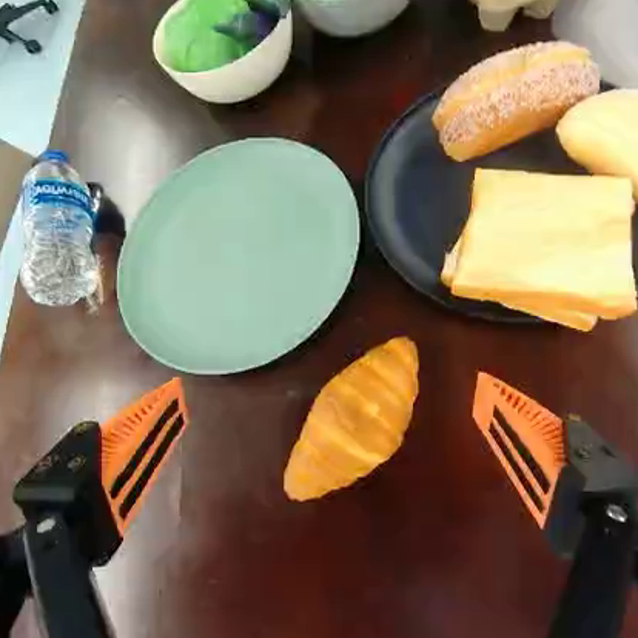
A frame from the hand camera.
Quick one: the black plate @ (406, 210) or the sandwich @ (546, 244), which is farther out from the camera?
The black plate
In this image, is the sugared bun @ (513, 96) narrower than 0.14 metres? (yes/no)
Yes
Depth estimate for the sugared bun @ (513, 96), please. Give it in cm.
29.8 centimetres
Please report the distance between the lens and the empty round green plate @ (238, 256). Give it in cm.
37.1 centimetres
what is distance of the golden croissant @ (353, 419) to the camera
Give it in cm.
25.3 centimetres
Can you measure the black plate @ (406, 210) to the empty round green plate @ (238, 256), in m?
0.170 metres
